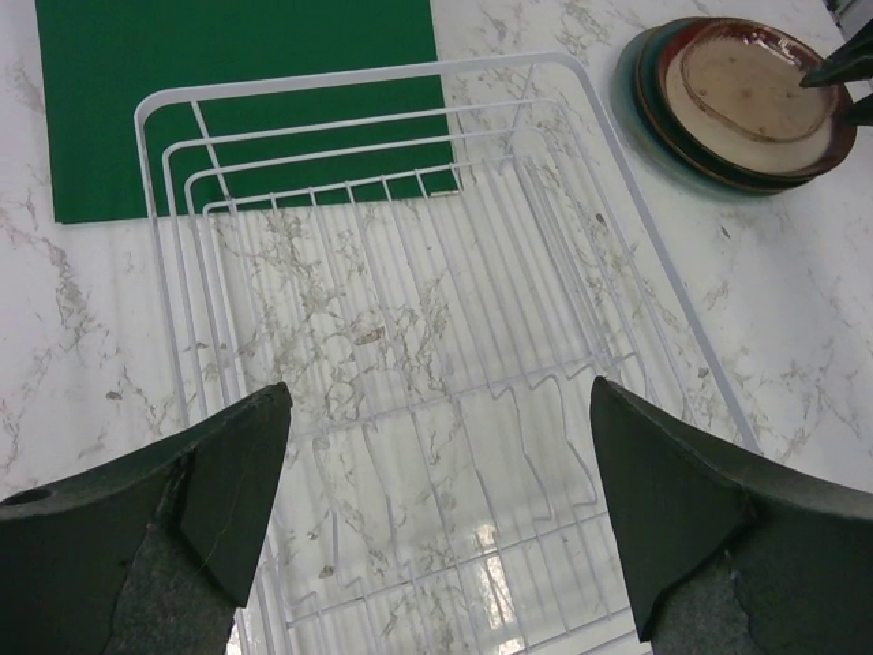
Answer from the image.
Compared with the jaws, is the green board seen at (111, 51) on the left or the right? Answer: For the green board, it's left.
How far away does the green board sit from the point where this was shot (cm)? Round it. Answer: Its depth is about 41 centimeters.
